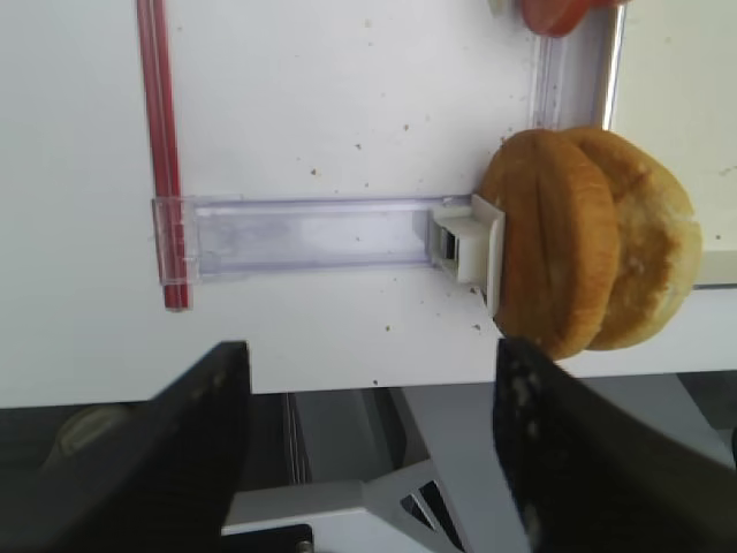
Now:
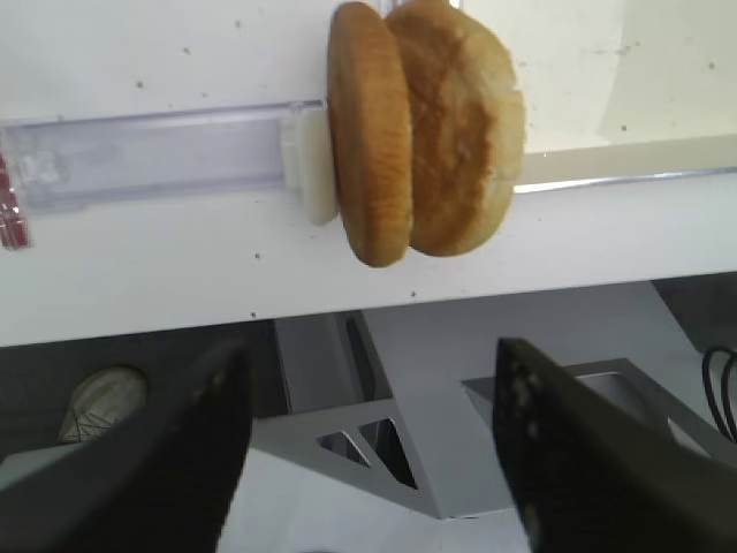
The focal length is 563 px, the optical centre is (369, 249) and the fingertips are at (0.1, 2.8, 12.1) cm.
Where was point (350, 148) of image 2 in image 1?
[546, 257]
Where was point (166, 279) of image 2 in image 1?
[305, 345]
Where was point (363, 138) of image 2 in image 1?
[578, 257]
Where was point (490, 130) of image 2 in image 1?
[671, 253]
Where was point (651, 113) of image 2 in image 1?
out of view
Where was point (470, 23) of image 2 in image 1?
[648, 159]
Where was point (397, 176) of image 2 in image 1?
[603, 290]
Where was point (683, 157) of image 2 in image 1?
out of view
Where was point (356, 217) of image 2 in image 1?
[539, 316]
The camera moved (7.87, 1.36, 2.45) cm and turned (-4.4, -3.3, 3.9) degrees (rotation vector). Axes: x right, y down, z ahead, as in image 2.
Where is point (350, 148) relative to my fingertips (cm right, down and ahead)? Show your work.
Match in image 1: (546, 257)
Lens distortion: small
With the camera's turn undone = (546, 257) rotated by (4.4, 3.3, -3.9) degrees = (582, 200)
Disparity in x = 582 - 350 = 232 px
Pixels from centre = 582 - 369 = 213 px
Depth = (focal length * move right - pixels from centre * move ahead) / disparity = (563 * 7.87 - 213 * 2.45) / 232 = (4430.81 - 521.85) / 232 = 3908.96 / 232 = 16.8 cm
Right of the camera = (x - centre x) * depth / focal length = (350 - 369) * 16.8 / 563 = -0.6 cm
Down from the camera = (y - centre y) * depth / focal length = (148 - 249) * 16.8 / 563 = -3.0 cm
Offset = (right, down, depth) - fingertips = (-0.6, -3.0, 16.8) - (0.1, 2.8, 12.1) = (-0.7, -5.8, 4.7) cm
Between the fingers? no
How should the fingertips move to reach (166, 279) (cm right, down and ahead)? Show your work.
Match in image 1: (305, 345)
Lens distortion: small
With the camera's turn undone = (305, 345) rotated by (4.4, 3.3, -3.9) degrees = (343, 304)
Disparity in x = 343 - 166 = 177 px
Pixels from centre = 343 - 369 = -26 px
Depth = (focal length * move right - pixels from centre * move ahead) / disparity = (563 * 7.87 - (-26) * 2.45) / 177 = (4430.81 - (-63.7)) / 177 = 4494.51 / 177 = 25.4 cm
Right of the camera = (x - centre x) * depth / focal length = (166 - 369) * 25.4 / 563 = -9.2 cm
Down from the camera = (y - centre y) * depth / focal length = (279 - 249) * 25.4 / 563 = 1.4 cm
Offset = (right, down, depth) - fingertips = (-9.2, 1.4, 25.4) - (0.1, 2.8, 12.1) = (-9.3, -1.4, 13.3) cm
Between the fingers? no
